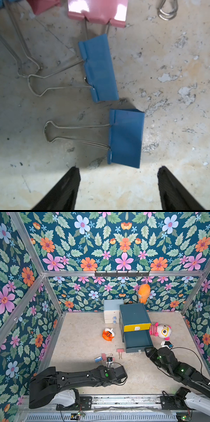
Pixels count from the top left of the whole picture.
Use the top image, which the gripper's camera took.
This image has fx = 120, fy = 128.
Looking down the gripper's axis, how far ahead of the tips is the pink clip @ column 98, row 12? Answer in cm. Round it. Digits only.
6

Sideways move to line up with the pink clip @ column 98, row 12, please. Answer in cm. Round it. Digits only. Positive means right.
-2

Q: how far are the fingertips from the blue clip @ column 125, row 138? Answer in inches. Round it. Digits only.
1

